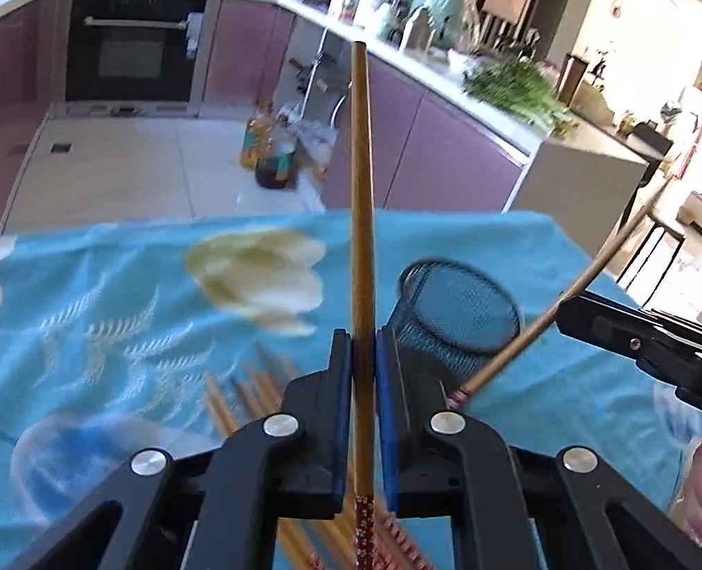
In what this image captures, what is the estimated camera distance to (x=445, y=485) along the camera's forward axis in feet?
0.231

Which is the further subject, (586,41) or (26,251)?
(586,41)

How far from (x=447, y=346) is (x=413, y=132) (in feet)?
3.316

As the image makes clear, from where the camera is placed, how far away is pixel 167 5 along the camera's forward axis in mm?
1714

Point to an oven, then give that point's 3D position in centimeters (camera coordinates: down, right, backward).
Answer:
[136, 47], at (-121.7, -115.2, -180.9)

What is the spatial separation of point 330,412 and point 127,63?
243.5cm

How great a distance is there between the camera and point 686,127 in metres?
4.261

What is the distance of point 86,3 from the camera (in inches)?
59.15

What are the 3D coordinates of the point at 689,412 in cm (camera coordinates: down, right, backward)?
(16.7, 39.3, -37.4)

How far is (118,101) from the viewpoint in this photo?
1974mm

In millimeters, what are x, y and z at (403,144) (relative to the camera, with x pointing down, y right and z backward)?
(-401, 152, -1181)

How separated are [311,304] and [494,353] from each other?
0.174 m

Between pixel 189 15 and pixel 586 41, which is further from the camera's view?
pixel 586 41

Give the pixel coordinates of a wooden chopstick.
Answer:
(360, 214)

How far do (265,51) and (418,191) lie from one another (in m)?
1.591

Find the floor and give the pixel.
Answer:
[219,162]

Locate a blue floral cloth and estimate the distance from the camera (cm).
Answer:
[77, 338], 26.1 cm

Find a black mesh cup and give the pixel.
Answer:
[456, 315]

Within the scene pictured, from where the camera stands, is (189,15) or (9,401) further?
(189,15)

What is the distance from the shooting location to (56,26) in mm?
1489

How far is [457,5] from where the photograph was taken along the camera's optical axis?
1453 millimetres

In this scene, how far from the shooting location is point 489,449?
74 millimetres
